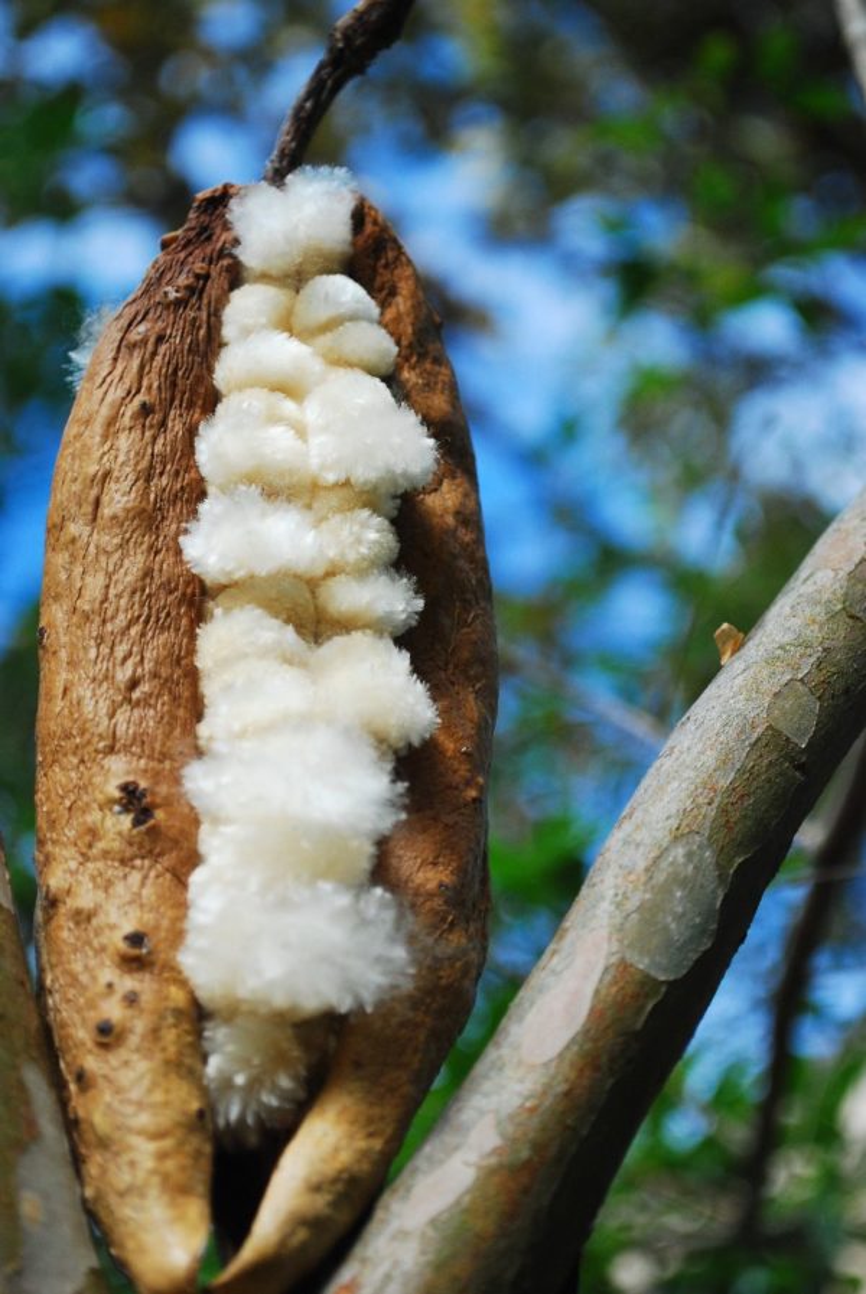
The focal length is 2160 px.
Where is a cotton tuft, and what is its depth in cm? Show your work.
Location: (295, 658)
Opposite edges: (280, 1127), (316, 175)
Apparent size = sqrt((316 - 280)**2 + (1127 - 175)**2) = 953 px
Real size ~ 11.1 cm
Distance = focal length * real size / apparent size = 2160 * 11.1 / 953 = 25.2 cm
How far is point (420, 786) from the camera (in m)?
0.252
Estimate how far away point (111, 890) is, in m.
0.238
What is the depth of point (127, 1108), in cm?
22.8
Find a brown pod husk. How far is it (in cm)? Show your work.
Location: (425, 833)
Opposite edges: (303, 1274), (381, 218)
Apparent size = sqrt((381 - 303)**2 + (1274 - 218)**2) = 1059 px
Real size ~ 12.2 cm
Distance = focal length * real size / apparent size = 2160 * 12.2 / 1059 = 24.9 cm
